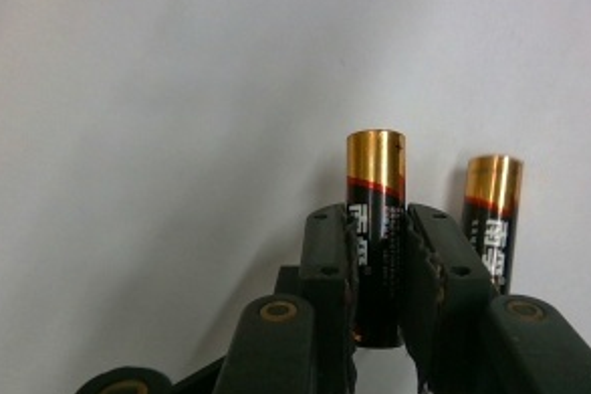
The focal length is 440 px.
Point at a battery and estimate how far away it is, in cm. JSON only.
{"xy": [378, 144], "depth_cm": 8.6}
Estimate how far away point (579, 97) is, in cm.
12.7
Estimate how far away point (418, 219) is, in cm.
8.9
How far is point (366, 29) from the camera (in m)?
0.13
